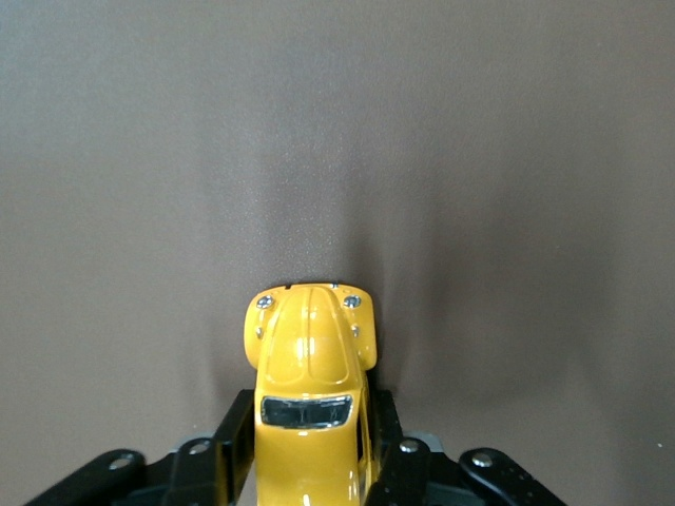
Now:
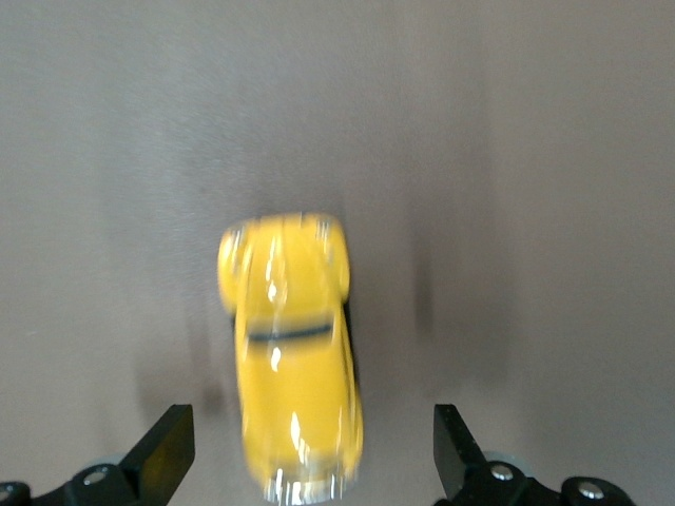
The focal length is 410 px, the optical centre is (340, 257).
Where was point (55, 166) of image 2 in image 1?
out of view
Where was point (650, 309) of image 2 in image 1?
out of view
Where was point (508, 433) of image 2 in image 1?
out of view
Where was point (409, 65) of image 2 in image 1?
out of view
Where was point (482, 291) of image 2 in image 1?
out of view
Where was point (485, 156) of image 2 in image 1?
out of view
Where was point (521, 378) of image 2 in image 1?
out of view
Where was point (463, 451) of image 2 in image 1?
on the gripper
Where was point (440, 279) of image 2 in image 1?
out of view
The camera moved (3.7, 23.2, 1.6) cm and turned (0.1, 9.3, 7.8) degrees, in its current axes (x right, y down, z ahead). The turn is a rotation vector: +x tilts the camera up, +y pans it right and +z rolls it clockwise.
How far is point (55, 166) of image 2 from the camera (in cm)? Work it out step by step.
Match in image 1: out of view, so can't triangulate
Estimated depth ≈ 14.8 cm
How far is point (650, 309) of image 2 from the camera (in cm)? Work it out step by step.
Match in image 1: out of view, so can't triangulate
Estimated depth ≈ 17.8 cm
